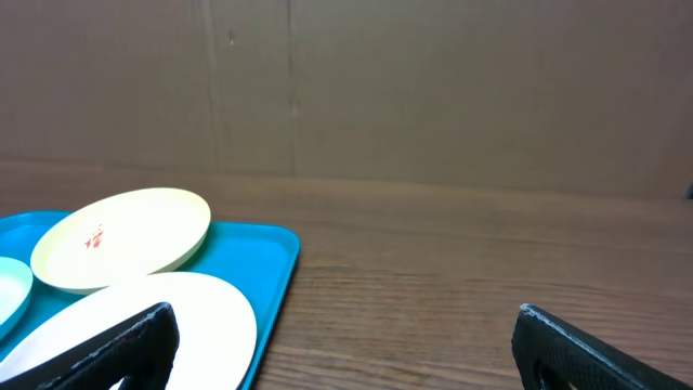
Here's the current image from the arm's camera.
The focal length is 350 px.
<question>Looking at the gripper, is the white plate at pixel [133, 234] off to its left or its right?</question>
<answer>Left.</answer>
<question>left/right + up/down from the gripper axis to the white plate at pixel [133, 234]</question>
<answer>Left 27.0 cm, down 16.2 cm.</answer>
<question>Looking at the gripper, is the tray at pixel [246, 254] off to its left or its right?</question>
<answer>Left.</answer>
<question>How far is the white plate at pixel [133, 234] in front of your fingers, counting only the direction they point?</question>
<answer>31.1 cm.</answer>
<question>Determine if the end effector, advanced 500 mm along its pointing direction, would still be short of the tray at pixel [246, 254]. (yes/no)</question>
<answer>No.</answer>
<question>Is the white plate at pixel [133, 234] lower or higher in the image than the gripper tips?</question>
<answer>Higher.</answer>
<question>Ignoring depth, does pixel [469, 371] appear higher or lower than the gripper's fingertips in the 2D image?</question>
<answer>Lower.</answer>
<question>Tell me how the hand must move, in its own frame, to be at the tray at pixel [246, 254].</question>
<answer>Left 11.8 cm, down 17.0 cm, forward 28.1 cm.</answer>
